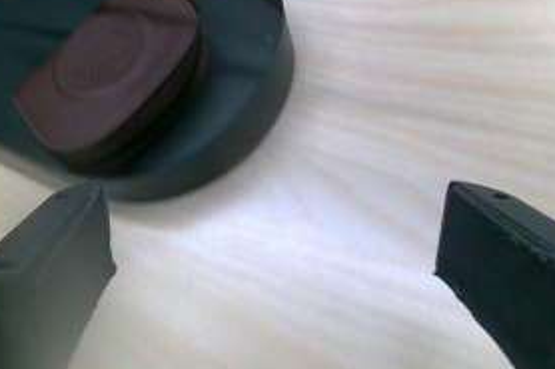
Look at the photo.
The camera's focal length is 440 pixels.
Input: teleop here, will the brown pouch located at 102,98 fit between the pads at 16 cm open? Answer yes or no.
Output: yes
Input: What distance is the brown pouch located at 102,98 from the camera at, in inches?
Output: From where the picture was taken, the brown pouch located at 102,98 is about 8.7 in away.
